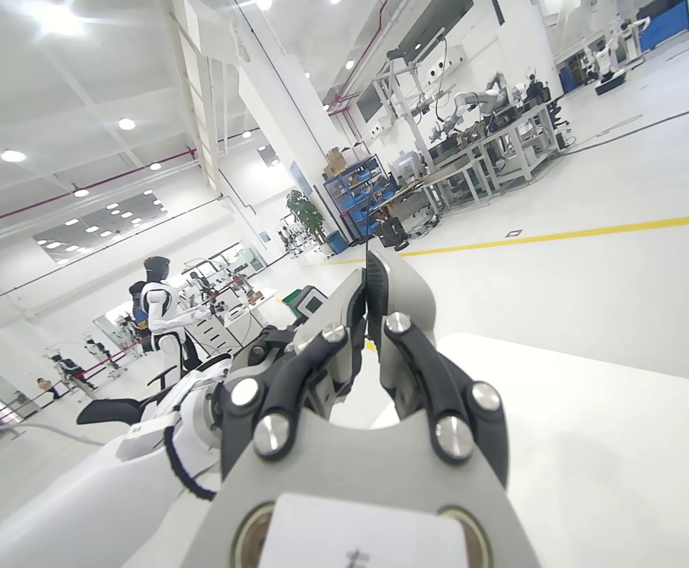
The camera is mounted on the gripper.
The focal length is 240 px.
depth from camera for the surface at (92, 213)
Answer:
5.68 m
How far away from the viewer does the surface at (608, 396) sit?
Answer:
0.32 m
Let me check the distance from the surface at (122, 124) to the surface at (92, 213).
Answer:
2.35 m
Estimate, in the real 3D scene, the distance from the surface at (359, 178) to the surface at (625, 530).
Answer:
5.02 m
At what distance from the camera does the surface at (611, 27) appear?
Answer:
4.53 m
